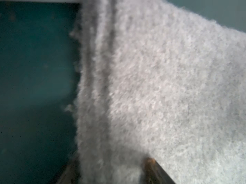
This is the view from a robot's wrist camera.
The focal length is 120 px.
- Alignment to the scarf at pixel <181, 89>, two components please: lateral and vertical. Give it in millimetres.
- Right 59 millimeters and up 51 millimeters.
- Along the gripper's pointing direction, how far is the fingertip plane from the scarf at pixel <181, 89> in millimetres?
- About 31 millimeters.
